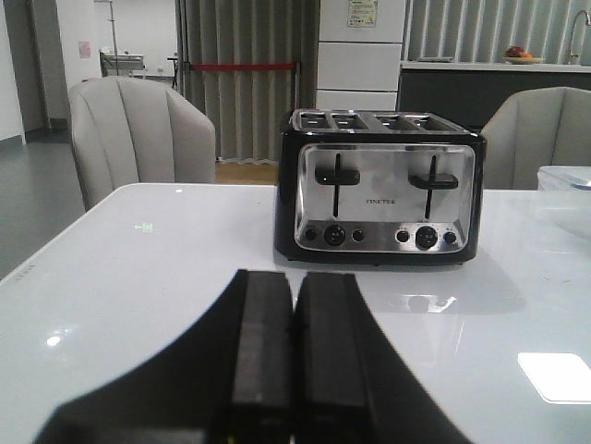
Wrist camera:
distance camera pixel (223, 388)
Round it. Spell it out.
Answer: seven centimetres
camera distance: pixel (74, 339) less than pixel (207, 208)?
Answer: yes
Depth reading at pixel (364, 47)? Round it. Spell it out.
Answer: three hundred seventeen centimetres
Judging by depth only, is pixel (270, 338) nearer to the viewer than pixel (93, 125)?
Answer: yes
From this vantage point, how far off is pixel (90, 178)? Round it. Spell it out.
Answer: one hundred thirty-eight centimetres
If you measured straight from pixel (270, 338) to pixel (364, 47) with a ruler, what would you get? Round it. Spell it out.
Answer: three hundred thirty-one centimetres
